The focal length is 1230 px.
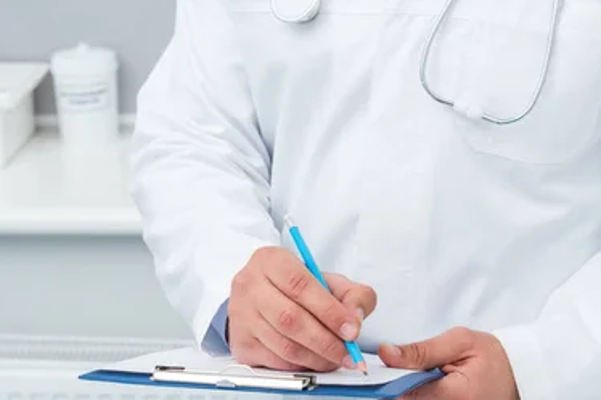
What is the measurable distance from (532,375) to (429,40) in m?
0.29

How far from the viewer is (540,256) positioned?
1.09 metres

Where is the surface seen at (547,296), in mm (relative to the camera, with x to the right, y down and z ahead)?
(222, 87, 1096)

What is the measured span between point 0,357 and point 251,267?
2.89 feet

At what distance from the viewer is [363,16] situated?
105 cm

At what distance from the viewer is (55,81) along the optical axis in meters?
1.85

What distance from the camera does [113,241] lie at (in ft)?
5.66

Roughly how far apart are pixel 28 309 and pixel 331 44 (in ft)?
2.87

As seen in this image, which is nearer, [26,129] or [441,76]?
[441,76]

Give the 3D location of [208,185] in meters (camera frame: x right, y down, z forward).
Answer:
(-0.09, -0.01, 1.14)

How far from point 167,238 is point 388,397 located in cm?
36

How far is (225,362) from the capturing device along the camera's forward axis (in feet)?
3.33

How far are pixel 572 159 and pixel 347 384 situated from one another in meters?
0.30

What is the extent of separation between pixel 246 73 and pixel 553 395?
1.36 feet

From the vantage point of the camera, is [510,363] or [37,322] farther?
[37,322]

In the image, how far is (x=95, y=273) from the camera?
175 centimetres

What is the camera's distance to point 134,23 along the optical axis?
1876 mm

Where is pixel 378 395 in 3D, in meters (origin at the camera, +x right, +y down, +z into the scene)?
(0.05, 0.13, 0.83)

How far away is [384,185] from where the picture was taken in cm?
106

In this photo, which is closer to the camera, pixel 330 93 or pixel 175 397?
pixel 330 93

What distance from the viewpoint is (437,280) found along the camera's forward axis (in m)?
1.08
